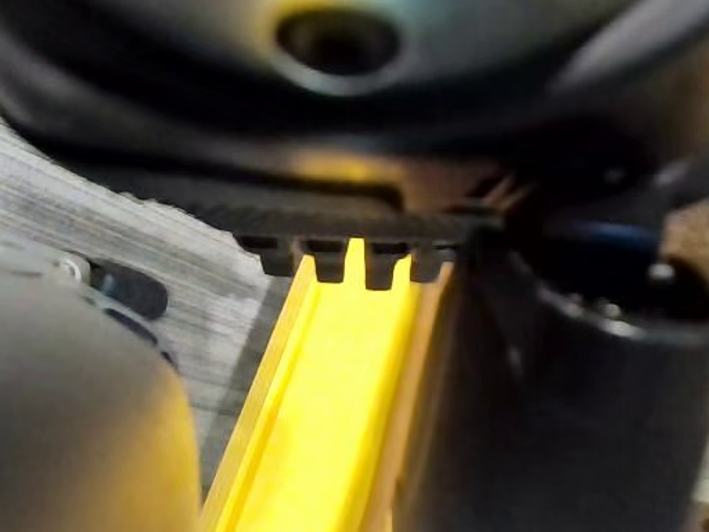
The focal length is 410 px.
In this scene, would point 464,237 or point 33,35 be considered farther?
point 464,237

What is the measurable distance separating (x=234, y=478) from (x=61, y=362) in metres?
0.36

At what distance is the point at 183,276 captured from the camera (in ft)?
1.97

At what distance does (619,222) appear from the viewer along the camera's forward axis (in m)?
0.05

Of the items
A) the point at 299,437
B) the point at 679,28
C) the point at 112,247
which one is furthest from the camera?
the point at 112,247

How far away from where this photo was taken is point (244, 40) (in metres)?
0.04

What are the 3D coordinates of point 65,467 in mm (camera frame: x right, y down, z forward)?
(-61, 42, 84)

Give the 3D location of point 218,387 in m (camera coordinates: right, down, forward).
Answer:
(-0.209, 0.186, 0.621)

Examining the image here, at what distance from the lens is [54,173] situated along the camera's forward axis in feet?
1.74

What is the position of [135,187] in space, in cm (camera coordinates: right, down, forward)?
(-3.0, -1.1, 5.9)

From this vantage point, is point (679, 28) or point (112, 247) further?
point (112, 247)

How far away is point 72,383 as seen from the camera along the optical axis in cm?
10.0

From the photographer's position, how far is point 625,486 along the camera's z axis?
0.04 m

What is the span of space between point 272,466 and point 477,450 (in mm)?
433

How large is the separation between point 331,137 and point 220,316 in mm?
620

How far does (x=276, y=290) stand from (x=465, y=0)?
0.66m

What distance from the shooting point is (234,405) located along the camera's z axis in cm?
63.4

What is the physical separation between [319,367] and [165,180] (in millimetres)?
424

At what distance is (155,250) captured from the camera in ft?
1.91

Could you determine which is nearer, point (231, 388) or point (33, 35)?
point (33, 35)

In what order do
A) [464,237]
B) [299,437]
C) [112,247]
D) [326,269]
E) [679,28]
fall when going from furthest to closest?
1. [112,247]
2. [299,437]
3. [326,269]
4. [464,237]
5. [679,28]

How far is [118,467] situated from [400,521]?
0.220ft

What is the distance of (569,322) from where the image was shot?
0.04m
